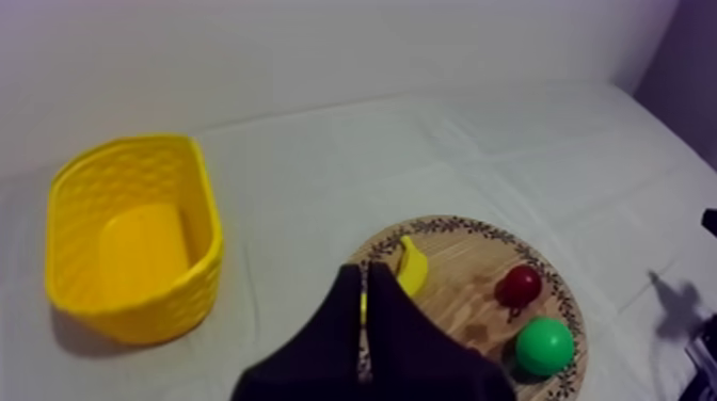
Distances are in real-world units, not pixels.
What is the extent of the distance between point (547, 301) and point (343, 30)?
0.545 metres

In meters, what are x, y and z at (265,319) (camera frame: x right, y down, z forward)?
(-0.106, 0.133, 0.453)

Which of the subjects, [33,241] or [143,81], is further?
[143,81]

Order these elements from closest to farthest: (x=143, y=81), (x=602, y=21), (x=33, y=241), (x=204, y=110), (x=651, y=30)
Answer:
(x=33, y=241)
(x=143, y=81)
(x=204, y=110)
(x=602, y=21)
(x=651, y=30)

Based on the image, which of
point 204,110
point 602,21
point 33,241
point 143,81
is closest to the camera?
point 33,241

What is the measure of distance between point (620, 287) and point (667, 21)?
122.8cm

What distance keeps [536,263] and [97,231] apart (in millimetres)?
613

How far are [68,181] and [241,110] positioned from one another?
13.52 inches

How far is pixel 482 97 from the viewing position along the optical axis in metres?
0.912

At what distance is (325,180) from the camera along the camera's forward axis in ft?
2.076

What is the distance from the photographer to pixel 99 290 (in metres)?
0.428

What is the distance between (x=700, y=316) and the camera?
49.7 centimetres

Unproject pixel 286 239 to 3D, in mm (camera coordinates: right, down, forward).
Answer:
(-95, 48, 543)

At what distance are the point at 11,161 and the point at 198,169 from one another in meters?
0.416

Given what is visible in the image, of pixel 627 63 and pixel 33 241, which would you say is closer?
pixel 33 241

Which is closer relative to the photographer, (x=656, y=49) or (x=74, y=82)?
(x=74, y=82)

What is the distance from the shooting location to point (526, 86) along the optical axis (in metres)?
0.999

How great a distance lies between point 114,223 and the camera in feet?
1.638

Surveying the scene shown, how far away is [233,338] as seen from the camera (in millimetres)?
431

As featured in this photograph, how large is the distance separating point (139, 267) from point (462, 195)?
48.9 centimetres

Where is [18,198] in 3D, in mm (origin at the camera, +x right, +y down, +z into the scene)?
(-563, -8, 513)

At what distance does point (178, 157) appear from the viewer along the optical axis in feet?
1.560

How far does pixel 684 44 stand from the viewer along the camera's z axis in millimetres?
1057
